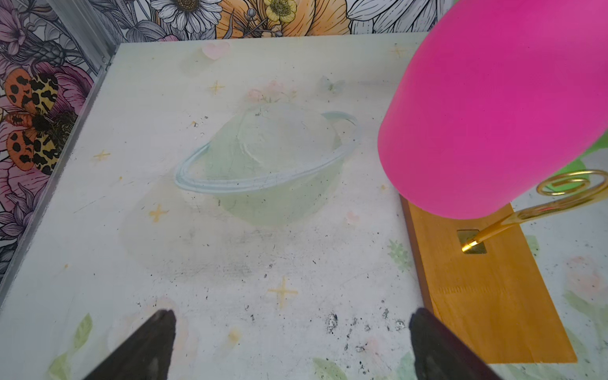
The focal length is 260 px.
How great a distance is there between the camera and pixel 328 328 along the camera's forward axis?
0.286 m

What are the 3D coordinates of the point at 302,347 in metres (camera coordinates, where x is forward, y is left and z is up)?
(0.278, 0.002, -0.148)

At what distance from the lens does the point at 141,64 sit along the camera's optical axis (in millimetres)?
459

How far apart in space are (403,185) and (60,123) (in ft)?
1.800

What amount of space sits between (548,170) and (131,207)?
15.72 inches

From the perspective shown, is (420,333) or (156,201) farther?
(156,201)

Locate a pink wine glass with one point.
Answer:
(517, 90)

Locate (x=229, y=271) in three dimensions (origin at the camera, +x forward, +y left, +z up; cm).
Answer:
(30.8, 8.7, -8.7)

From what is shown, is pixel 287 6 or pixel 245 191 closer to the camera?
pixel 245 191

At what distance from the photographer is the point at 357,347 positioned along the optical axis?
28.0cm

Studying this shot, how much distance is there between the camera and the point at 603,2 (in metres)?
0.084

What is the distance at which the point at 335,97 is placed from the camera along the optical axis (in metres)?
0.427

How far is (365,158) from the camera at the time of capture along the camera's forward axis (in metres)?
0.377

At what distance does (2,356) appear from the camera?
26.8 centimetres

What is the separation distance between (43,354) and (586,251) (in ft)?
1.974

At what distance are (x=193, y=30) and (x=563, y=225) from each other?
0.646 meters

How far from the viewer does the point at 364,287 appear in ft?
0.997

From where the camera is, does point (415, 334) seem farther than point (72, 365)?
No
